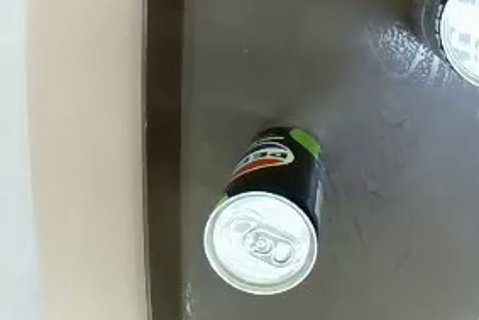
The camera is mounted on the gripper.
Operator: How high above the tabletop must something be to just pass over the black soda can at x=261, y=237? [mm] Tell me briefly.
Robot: Its top is 120 mm up.
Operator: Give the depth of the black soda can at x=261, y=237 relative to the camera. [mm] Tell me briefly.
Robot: About 275 mm.
